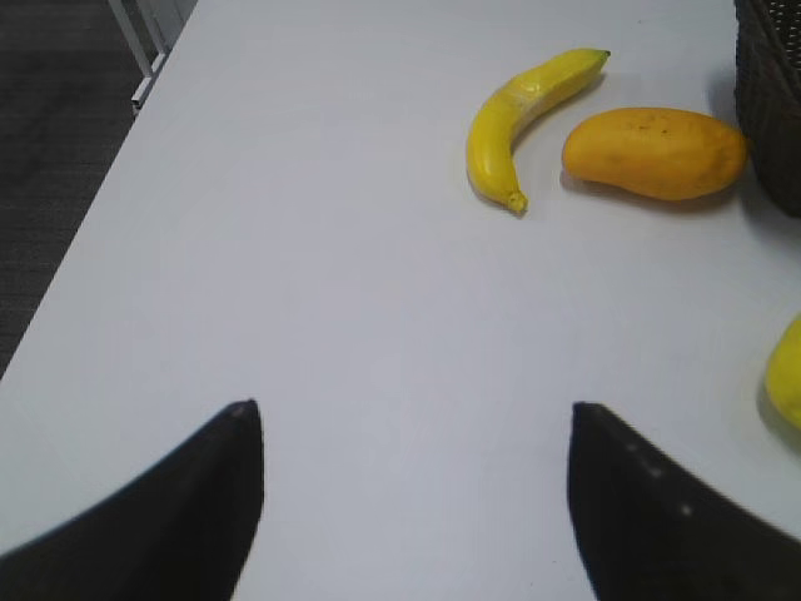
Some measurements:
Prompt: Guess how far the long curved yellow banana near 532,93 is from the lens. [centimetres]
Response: Roughly 47.4 cm from the viewpoint.

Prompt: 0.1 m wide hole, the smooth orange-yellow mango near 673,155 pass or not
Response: yep

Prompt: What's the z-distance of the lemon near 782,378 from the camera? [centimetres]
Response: Maybe 31.0 cm.

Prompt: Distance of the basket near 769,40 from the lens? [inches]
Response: Maybe 13.7 in.

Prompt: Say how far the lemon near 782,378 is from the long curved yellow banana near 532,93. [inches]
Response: Roughly 10.6 in.

